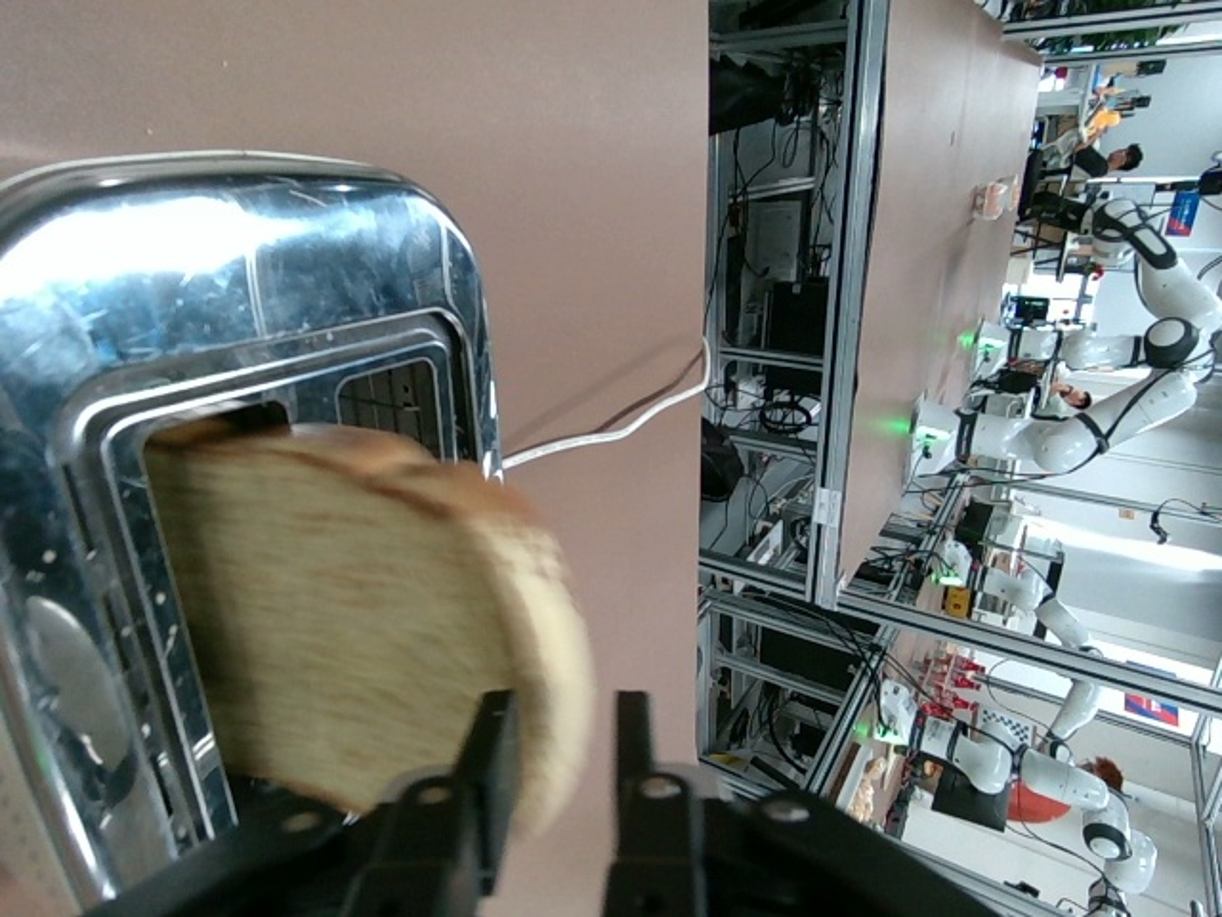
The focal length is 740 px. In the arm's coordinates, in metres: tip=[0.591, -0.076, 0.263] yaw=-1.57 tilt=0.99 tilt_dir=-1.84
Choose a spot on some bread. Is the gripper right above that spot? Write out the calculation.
Bread: at (346, 612)
Going straight down, the gripper lands at: (566, 730)
Error right in the picture ≈ -0.014 m
Error up in the picture ≈ 0.020 m
Picture right, in the arm's axes = (cos(yaw), sin(yaw)) = (cos(-1.57), sin(-1.57)) = (0.001, -1.000)
Picture up, in the arm's axes = (-sin(yaw), cos(yaw)) = (1.000, 0.001)
Move = error right × picture right + error up × picture up = -0.014 × (0.001, -1.000) + 0.020 × (1.000, 0.001) = (0.020, 0.014) m
New position = tip + move = (0.591, -0.076) + (0.020, 0.014) = (0.611, -0.062) m
Length of the move = √(0.020² + 0.014²) = 0.024 m
Lined up (within 0.02 m)? 0.024 ≥ 0.02, so no
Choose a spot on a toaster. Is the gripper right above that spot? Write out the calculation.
Toaster: at (289, 251)
Going straight down, the gripper lands at: (566, 730)
Error right in the picture ≈ 0.006 m, after correcting for the viewing angle (in raw pixels, the point is left of the landing spot)
Error up in the picture ≈ 0.101 m
Picture right, in the arm's axes = (cos(yaw), sin(yaw)) = (cos(-1.57), sin(-1.57)) = (0.001, -1.000)
Picture up, in the arm's axes = (-sin(yaw), cos(yaw)) = (1.000, 0.001)
Move = error right × picture right + error up × picture up = 0.006 × (0.001, -1.000) + 0.101 × (1.000, 0.001) = (0.101, -0.006) m
New position = tip + move = (0.591, -0.076) + (0.101, -0.006) = (0.692, -0.082) m
Length of the move = √(0.101² + (-0.006)²) = 0.101 m
Lined up (within 0.02 m)? 0.101 ≥ 0.02, so no
